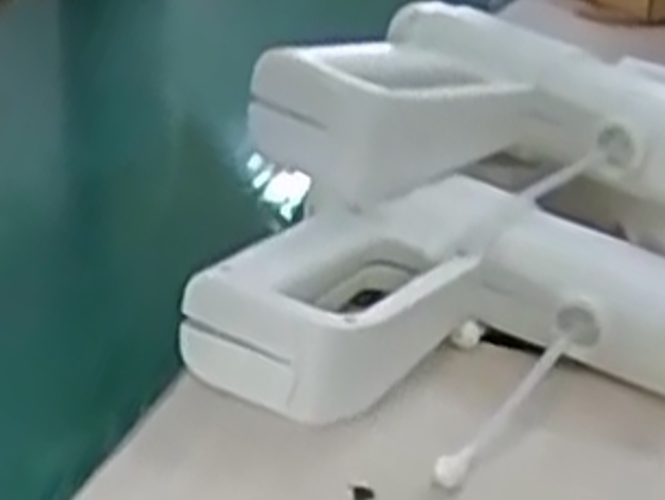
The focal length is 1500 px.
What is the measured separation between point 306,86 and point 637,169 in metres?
0.175

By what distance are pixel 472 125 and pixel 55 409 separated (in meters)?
1.066

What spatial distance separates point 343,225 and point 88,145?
0.886 metres

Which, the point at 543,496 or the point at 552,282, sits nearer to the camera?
the point at 543,496

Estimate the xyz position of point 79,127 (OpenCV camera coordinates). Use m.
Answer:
(-0.262, -0.127, 1.551)

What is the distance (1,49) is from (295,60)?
2.530 ft

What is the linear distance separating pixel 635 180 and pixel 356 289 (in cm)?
15.2

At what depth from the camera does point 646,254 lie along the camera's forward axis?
73.9 centimetres

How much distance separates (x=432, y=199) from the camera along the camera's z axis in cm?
74.2

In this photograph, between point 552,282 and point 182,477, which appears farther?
point 552,282

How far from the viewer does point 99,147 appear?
1.585m

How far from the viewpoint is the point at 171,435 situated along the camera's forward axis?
2.144 ft

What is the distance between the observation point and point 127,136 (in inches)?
63.97

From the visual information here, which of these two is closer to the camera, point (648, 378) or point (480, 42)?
point (648, 378)

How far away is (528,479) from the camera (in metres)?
0.645

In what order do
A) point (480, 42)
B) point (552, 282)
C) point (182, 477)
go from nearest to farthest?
point (182, 477) → point (552, 282) → point (480, 42)

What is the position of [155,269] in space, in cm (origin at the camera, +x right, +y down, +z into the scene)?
(-20.0, 2.2, 170.2)

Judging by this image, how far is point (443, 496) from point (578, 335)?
0.130 meters

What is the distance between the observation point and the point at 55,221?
1.617 m

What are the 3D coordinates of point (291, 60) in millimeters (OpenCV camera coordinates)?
(-20, -90, 716)

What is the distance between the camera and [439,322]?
2.431 feet

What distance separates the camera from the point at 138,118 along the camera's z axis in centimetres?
166.9

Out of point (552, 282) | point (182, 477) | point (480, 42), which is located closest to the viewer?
point (182, 477)
